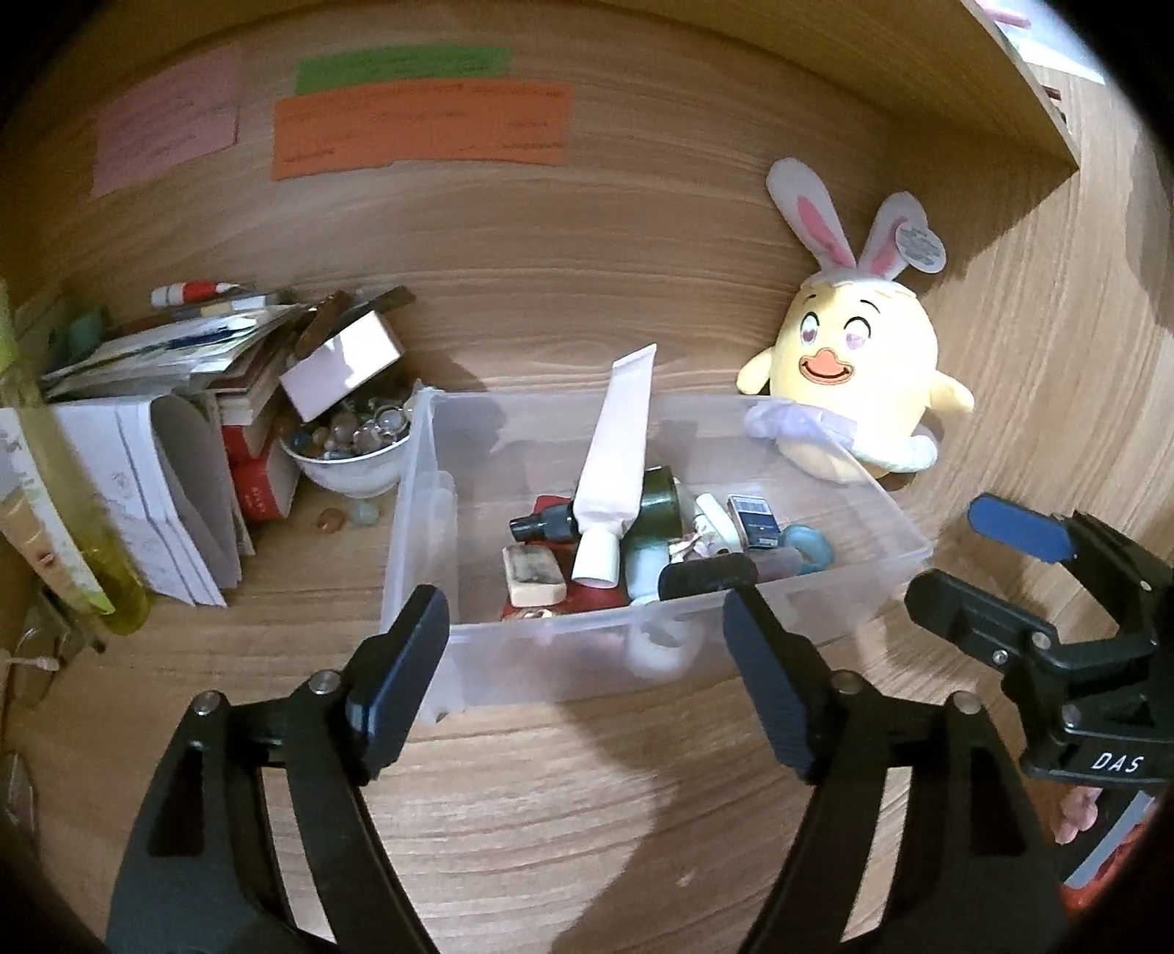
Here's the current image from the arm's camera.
<question>Does the width of the white tube at pixel 605,508 exceed 1.2 cm? Answer yes or no.</question>
<answer>Yes.</answer>
<question>What's the straight distance from the small white box at pixel 365,346 over to the white tube at pixel 605,508?</question>
<answer>Around 16.5 cm, point to point.</answer>
